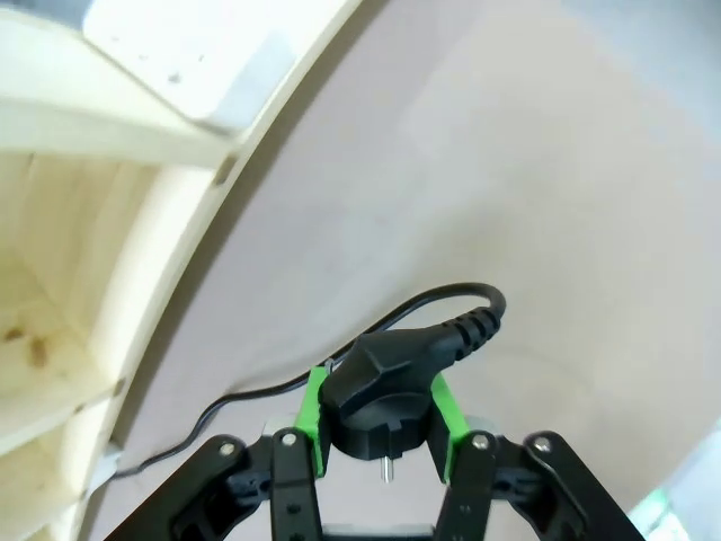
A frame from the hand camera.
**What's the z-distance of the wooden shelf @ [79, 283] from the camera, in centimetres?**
26.2cm

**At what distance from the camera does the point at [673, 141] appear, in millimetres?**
210mm

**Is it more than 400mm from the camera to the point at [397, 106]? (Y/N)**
N

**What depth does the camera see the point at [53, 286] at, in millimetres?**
273mm

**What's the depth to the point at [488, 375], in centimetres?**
26.7cm

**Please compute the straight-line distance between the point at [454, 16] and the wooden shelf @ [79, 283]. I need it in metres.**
0.338m

